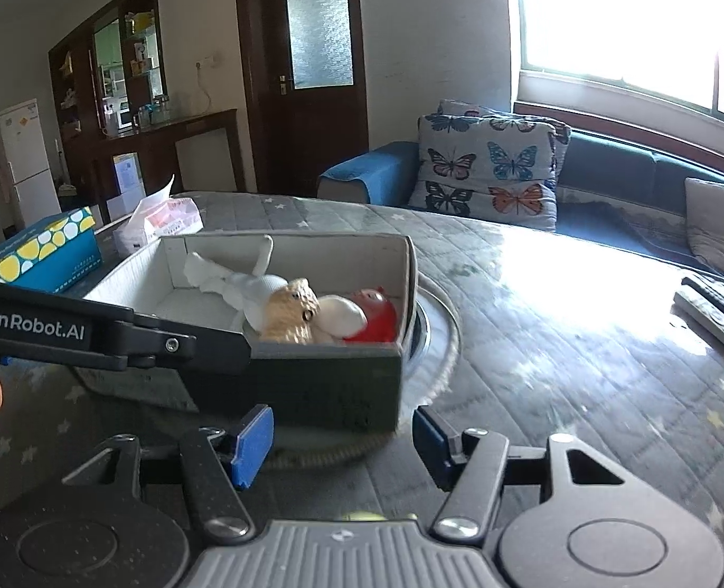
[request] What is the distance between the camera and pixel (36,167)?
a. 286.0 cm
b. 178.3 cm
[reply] a.
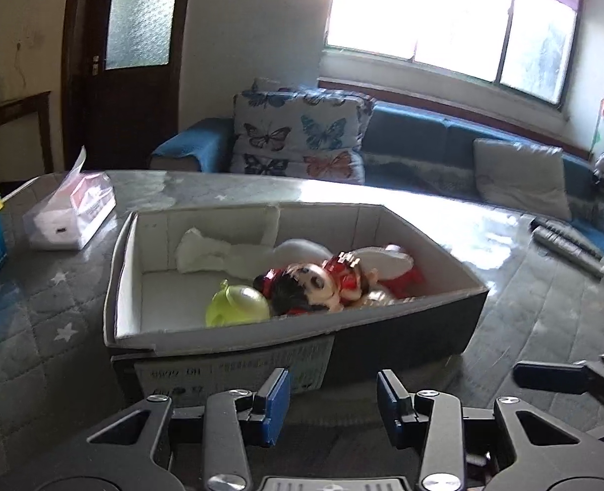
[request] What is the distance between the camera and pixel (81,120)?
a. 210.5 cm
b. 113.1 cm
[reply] a.
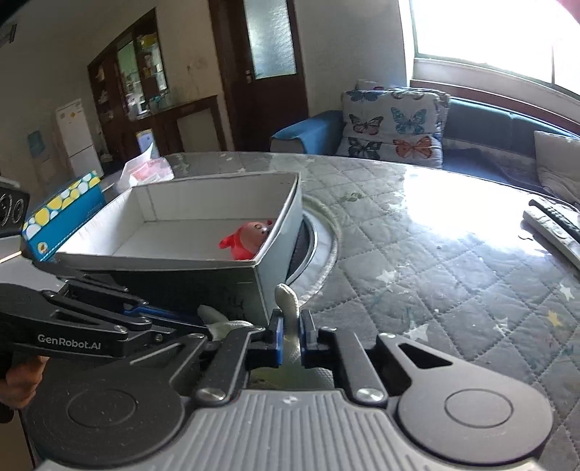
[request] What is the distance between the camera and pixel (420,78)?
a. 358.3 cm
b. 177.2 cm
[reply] b.
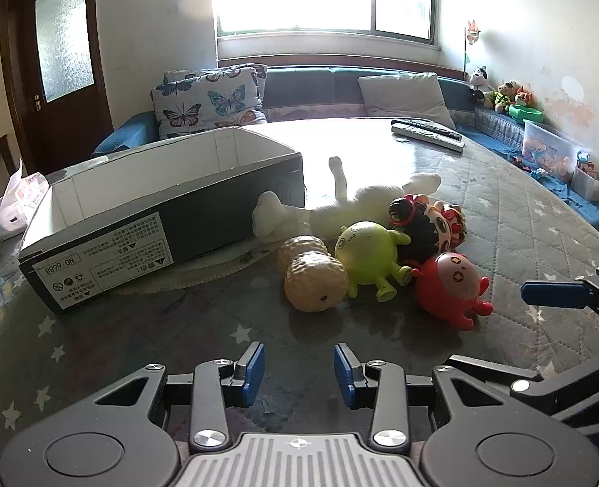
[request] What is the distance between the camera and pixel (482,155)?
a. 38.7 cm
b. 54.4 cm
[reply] b.
